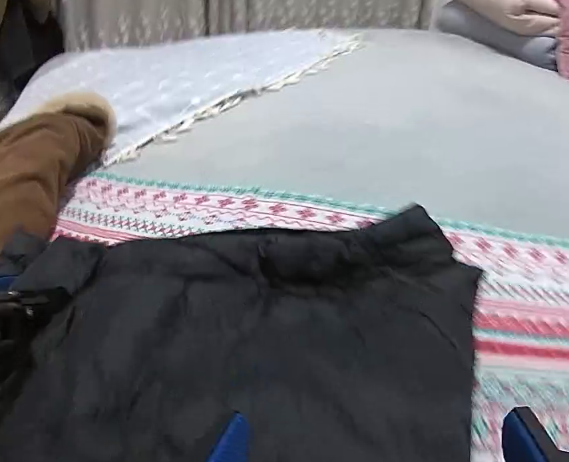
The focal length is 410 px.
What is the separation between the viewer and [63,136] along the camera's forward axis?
1.456ft

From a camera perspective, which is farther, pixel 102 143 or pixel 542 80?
pixel 542 80

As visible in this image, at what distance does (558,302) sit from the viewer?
0.962ft

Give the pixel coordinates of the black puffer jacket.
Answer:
[269,371]

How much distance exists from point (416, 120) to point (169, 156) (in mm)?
378

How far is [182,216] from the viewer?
0.413m

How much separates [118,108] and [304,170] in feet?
1.465

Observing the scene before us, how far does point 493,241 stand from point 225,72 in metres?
0.704

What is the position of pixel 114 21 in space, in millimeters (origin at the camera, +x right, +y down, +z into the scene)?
(-952, -1128, 1861)

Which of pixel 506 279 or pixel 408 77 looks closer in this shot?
pixel 506 279

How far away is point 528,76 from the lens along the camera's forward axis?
1010 millimetres

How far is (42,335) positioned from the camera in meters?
0.200

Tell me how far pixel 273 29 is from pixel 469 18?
1.171m

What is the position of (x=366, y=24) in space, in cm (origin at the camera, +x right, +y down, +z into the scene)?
(43.7, -131.9, 234.2)

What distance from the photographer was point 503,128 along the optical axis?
24.59 inches

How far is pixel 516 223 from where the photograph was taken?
390mm

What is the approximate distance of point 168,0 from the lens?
190.1 centimetres
